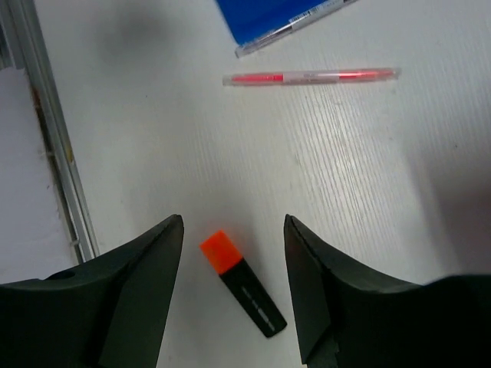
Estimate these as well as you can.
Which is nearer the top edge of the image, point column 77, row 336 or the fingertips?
The fingertips
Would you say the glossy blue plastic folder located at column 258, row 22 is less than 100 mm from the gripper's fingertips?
No
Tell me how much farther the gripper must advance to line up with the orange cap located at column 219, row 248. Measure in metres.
About 0.045 m
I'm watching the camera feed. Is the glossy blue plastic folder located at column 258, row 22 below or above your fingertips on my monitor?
Above
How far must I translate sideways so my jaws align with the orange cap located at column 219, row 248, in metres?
Left 0.018 m
